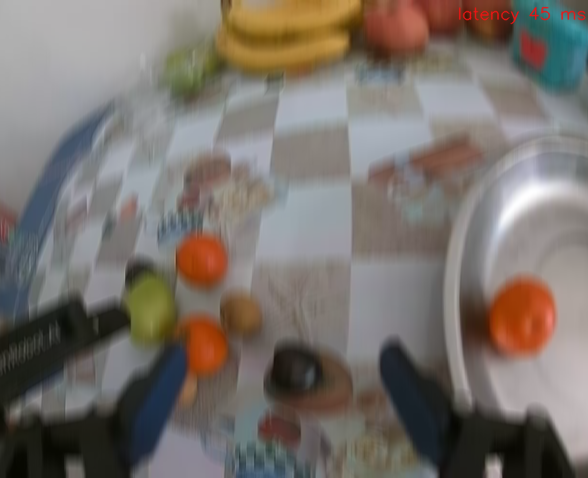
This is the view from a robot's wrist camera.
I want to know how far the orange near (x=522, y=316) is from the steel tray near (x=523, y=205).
8.8 cm
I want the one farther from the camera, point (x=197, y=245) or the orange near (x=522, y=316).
point (x=197, y=245)
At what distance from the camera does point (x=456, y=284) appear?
12.6 cm
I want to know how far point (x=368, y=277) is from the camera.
17.6 cm
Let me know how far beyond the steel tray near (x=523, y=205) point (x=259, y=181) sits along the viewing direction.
8.5 cm
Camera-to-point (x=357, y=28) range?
29.3 cm
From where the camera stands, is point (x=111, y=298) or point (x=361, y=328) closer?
point (x=361, y=328)
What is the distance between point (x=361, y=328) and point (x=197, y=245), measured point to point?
11.8 cm
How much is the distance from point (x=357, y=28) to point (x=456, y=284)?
33.0 cm
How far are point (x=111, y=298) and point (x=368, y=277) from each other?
23.0 cm
